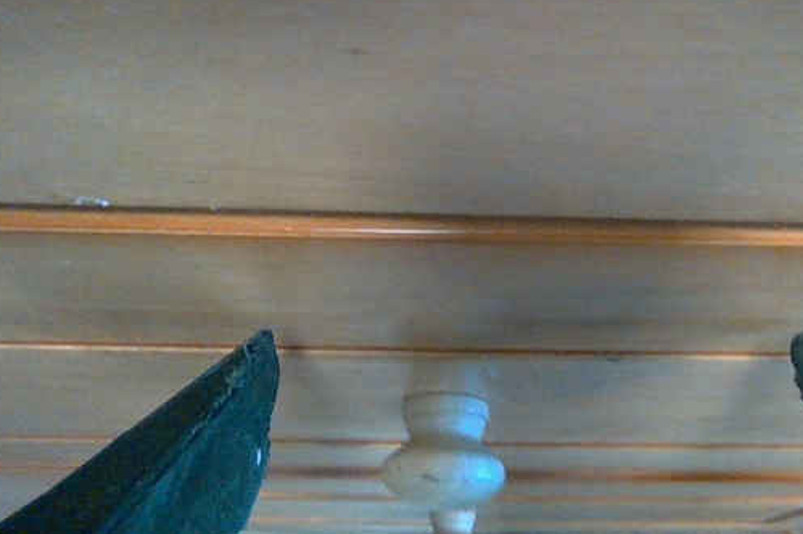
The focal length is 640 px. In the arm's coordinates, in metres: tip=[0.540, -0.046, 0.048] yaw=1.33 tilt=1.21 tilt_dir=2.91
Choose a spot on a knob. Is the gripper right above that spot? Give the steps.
Knob: pixel (444, 468)
Where the gripper would land: (529, 347)
Error right in the image ≈ -0.014 m
Error up in the image ≈ -0.009 m
Image right, in the arm's axes = (cos(yaw), sin(yaw)) = (cos(1.33), sin(1.33)) = (0.238, 0.971)
Image up, in the arm's axes = (-sin(yaw), cos(yaw)) = (-0.971, 0.238)
Move = error right × image right + error up × image up = -0.014 × (0.238, 0.971) + (-0.009) × (-0.971, 0.238) = (0.005, -0.016) m
Target = tip + move = (0.540, -0.046) + (0.005, -0.016) = (0.545, -0.062) m
Length of the move = √(0.005² + (-0.016)²) = 0.017 m
Lined up (within 0.02 m)? 0.017 < 0.02, so yes
